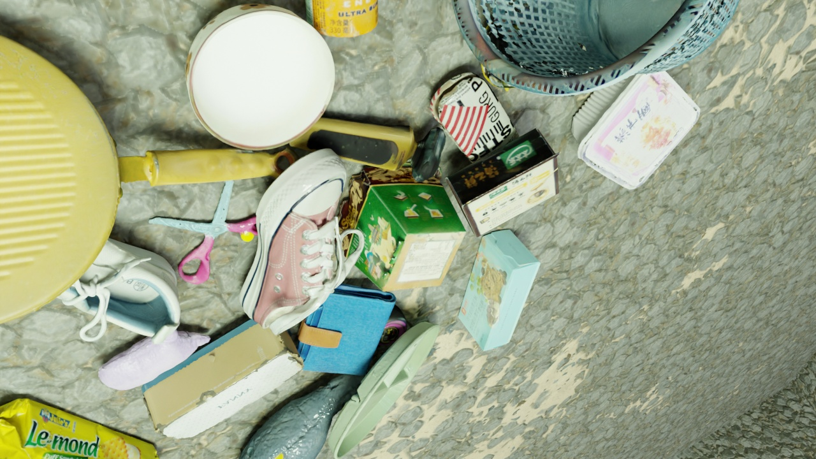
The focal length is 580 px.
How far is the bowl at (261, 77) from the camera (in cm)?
46.3
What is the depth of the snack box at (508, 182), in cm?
64.8
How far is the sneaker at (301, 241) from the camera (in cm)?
57.6
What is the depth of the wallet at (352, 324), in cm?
73.6
